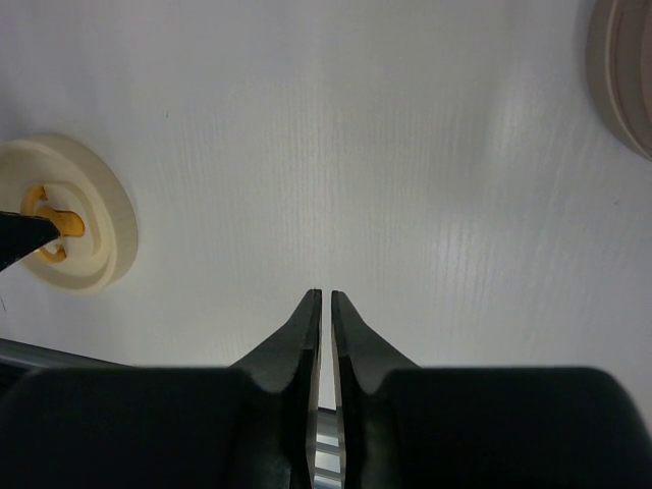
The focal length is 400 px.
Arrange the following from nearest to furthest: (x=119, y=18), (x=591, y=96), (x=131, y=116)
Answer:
(x=591, y=96) → (x=119, y=18) → (x=131, y=116)

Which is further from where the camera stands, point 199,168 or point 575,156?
point 199,168

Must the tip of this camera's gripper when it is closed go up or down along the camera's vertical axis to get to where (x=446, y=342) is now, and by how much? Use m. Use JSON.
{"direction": "down", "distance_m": 0.039}

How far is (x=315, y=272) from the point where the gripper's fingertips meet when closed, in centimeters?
10.7

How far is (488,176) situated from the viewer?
0.204m

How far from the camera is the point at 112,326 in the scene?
331 mm

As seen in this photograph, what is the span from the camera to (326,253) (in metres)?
0.248

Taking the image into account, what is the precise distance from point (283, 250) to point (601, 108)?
18.3cm

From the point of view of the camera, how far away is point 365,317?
258mm

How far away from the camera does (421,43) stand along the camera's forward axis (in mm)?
190

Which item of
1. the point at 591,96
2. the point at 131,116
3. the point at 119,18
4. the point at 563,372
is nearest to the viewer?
the point at 563,372

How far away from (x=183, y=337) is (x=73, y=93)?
187 mm

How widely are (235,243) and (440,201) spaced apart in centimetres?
13.3

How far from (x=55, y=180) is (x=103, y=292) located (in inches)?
3.67

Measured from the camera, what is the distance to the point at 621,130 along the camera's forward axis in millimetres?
180

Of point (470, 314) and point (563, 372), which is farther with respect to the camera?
point (470, 314)

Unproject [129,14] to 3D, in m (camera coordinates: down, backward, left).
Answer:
(-0.133, -0.225, 0.114)

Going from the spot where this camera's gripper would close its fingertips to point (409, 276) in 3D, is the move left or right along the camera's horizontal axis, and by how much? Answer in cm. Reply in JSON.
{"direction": "right", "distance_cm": 4.9}

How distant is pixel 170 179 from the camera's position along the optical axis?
0.850 ft

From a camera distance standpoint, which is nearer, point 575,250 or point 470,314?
point 575,250

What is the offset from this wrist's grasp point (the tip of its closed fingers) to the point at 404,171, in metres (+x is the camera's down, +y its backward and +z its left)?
(-0.061, -0.066, -0.042)

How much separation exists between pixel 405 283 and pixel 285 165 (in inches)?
3.95

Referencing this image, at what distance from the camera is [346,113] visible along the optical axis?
0.212m

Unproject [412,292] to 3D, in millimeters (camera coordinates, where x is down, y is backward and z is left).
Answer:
(27, -242, -50)

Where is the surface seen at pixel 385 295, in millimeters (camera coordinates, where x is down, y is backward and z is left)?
(29, -248, -34)

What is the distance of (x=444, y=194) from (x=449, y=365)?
11.2 cm

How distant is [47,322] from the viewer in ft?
1.162
